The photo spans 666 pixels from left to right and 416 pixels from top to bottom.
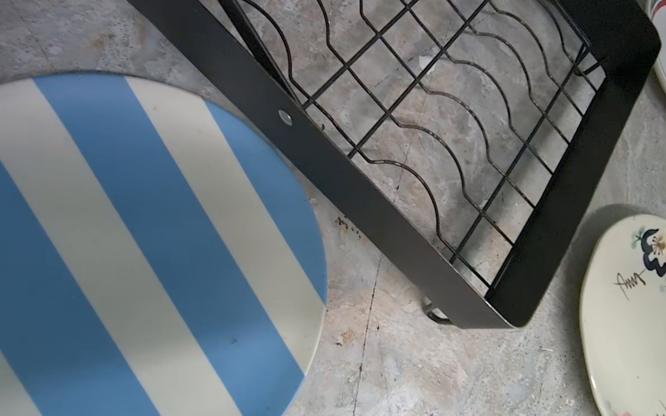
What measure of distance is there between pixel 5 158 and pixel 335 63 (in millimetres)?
176

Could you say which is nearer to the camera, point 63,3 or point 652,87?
point 63,3

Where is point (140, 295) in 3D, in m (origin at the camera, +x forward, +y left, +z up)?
(0.204, 0.093, -0.041)

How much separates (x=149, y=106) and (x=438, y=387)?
0.229 meters

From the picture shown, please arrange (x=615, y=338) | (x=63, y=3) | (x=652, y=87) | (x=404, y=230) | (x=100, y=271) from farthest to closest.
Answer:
(x=652, y=87), (x=615, y=338), (x=63, y=3), (x=100, y=271), (x=404, y=230)

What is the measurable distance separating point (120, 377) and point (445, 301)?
16.4 centimetres

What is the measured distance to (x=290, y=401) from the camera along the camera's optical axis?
0.200m

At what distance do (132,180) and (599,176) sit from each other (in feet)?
0.881

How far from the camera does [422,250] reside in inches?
7.09

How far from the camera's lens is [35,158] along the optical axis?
20.7 centimetres

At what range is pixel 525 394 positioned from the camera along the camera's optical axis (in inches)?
9.71

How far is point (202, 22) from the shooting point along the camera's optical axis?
0.179m

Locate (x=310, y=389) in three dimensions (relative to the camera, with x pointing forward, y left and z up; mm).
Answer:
(214, 12, -97)

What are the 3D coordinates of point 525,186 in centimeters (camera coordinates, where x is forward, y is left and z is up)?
(28.7, -15.8, 1.6)

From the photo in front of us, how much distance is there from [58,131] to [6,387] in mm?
111

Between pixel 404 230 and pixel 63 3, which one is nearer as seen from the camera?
pixel 404 230

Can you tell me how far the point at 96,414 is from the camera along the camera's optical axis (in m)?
0.187

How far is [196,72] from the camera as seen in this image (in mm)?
243

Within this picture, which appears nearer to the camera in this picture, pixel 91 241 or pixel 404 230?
pixel 404 230

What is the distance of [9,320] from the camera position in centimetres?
19.0

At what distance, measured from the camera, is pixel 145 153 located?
0.721 feet

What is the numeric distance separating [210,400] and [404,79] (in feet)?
0.726

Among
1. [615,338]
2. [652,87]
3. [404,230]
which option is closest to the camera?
[404,230]
